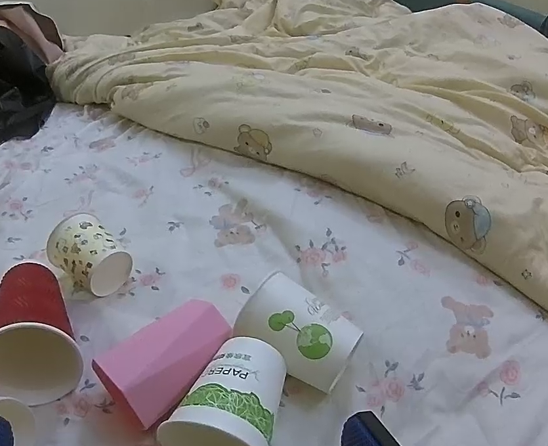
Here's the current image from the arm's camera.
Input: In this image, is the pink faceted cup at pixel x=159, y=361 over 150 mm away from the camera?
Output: yes
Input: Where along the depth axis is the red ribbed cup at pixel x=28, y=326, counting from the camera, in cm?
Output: roughly 23.8 cm
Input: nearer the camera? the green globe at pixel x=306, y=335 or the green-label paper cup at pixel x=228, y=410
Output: the green-label paper cup
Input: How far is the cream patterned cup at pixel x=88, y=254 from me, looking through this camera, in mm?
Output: roughly 351 mm
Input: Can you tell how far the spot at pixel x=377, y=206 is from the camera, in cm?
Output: roughly 45.3 cm
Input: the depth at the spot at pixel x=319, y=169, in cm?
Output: roughly 47.9 cm
